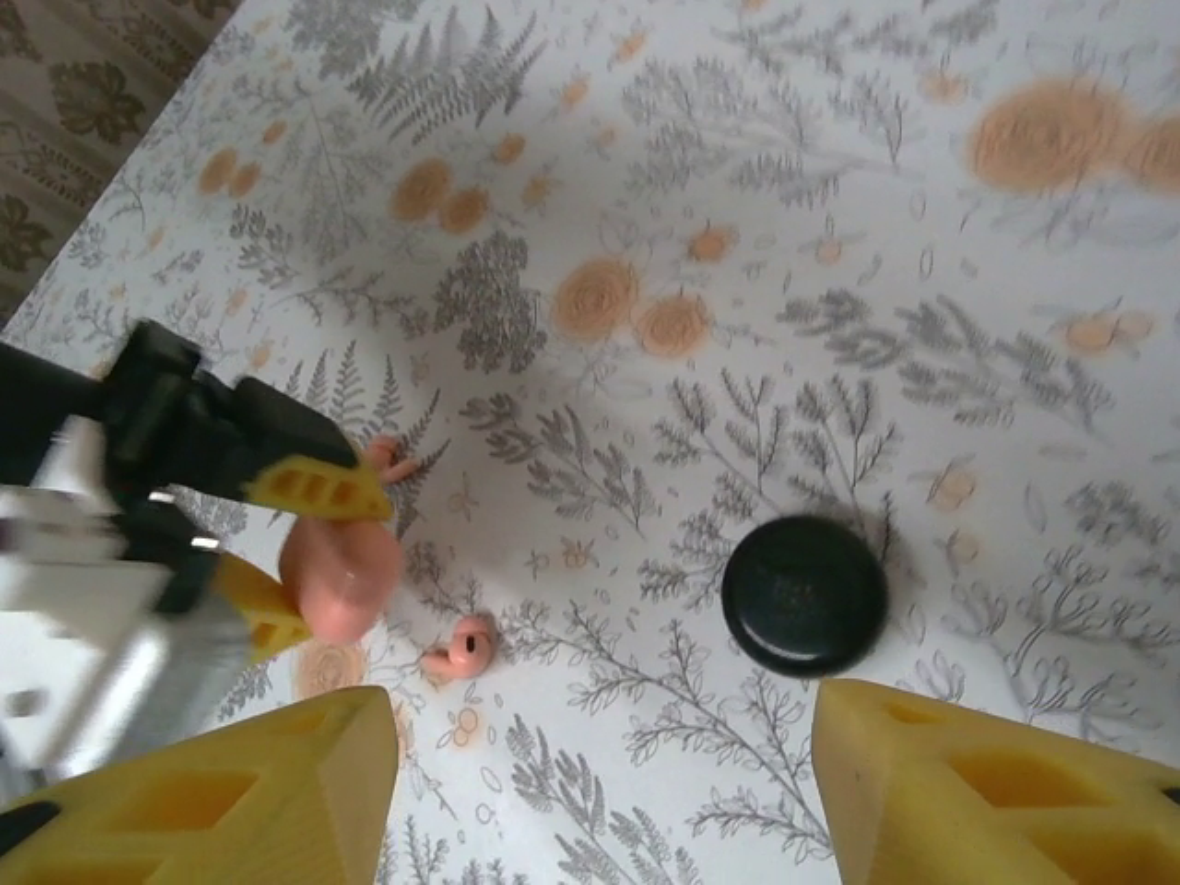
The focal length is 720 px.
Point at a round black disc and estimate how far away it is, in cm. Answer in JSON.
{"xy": [804, 594], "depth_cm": 20.9}
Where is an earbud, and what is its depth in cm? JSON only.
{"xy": [465, 659], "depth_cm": 26.0}
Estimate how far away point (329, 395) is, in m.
0.368
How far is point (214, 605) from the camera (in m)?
0.167
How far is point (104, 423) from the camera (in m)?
0.190
